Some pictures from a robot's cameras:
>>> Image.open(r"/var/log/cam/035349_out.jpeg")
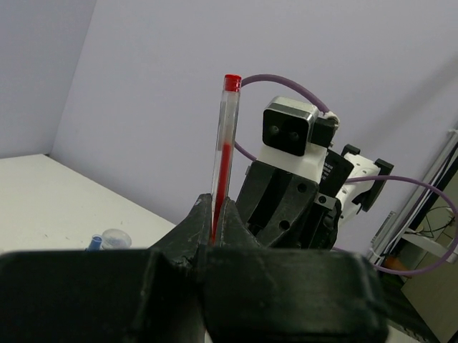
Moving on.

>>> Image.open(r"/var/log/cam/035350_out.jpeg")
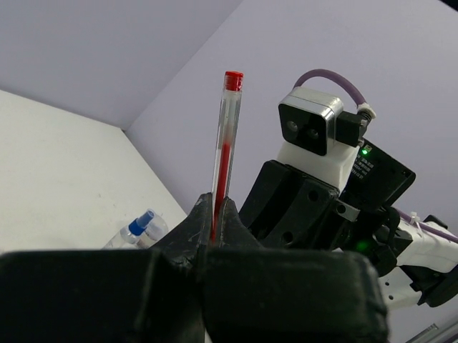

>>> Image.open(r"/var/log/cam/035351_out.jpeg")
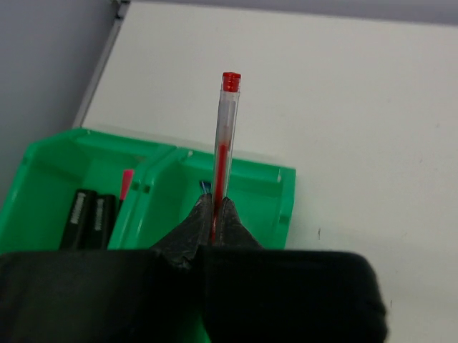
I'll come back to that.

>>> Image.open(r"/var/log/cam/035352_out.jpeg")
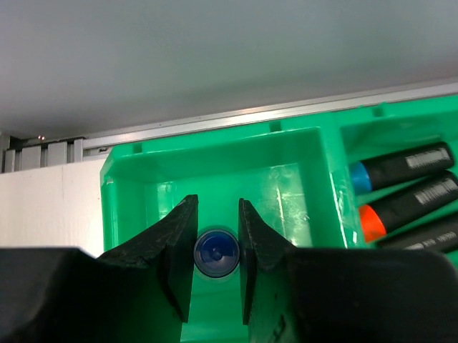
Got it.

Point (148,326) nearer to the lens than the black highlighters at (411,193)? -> yep
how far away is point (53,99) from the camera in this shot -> Depth: 24.6 centimetres.
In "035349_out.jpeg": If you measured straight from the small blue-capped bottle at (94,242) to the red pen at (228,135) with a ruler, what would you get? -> Around 34.4 centimetres, point to point.
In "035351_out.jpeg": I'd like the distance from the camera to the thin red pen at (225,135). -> Estimated at 13.1 centimetres.
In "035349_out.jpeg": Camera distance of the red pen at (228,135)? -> It's roughly 13.5 centimetres from the lens.
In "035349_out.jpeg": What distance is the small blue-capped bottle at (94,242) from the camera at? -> 39.7 centimetres or so.
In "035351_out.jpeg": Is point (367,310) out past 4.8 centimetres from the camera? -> nope
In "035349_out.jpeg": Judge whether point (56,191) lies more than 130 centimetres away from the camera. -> nope
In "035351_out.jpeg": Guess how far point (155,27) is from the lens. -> Estimated at 37.7 centimetres.
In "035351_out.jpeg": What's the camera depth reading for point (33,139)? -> Point (33,139) sits about 33.6 centimetres away.
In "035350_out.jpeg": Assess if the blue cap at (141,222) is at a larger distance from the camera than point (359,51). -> nope
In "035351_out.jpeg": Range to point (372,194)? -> The camera is 28.0 centimetres from point (372,194).
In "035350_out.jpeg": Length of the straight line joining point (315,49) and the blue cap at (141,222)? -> approx 66.9 centimetres
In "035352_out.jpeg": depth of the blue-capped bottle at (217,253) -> Close to 13.5 centimetres.
